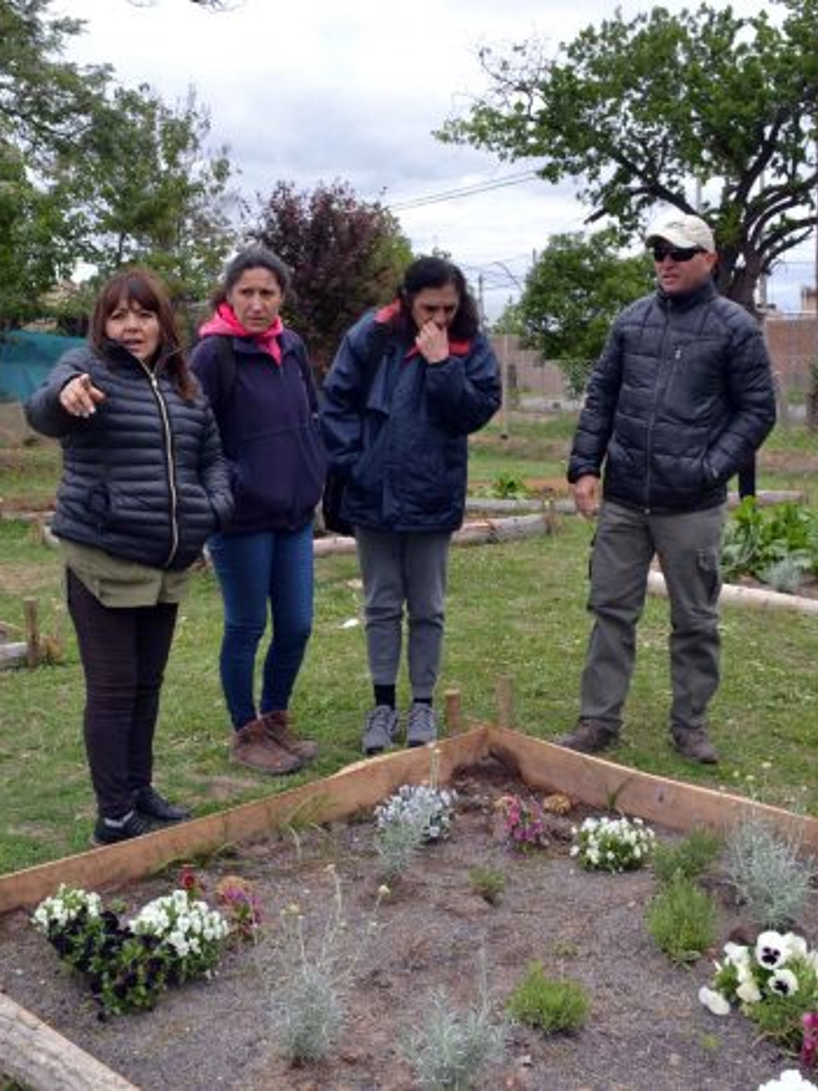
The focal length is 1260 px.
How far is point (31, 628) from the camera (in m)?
5.920
